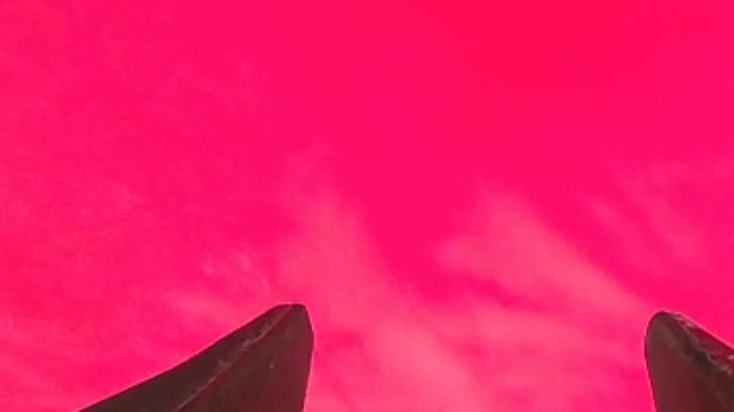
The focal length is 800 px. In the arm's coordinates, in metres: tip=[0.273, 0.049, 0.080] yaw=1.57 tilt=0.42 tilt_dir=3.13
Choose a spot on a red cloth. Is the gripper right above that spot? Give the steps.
Red cloth: pixel (496, 49)
Going straight down, the gripper lands at: (481, 187)
Error right in the picture ≈ 0.003 m
Error up in the picture ≈ 0.037 m
Picture right, in the arm's axes = (cos(yaw), sin(yaw)) = (cos(1.57), sin(1.57)) = (0.001, 1.000)
Picture up, in the arm's axes = (-sin(yaw), cos(yaw)) = (-1.000, 0.001)
Move = error right · picture right + error up · picture up = 0.003 · (0.001, 1.000) + 0.037 · (-1.000, 0.001) = (-0.037, 0.003) m
Target = tip + move = (0.273, 0.049) + (-0.037, 0.003) = (0.236, 0.052) m
Distance to move = √((-0.037)² + 0.003²) = 0.037 m
Lined up (within 0.02 m)? 0.037 ≥ 0.02, so no
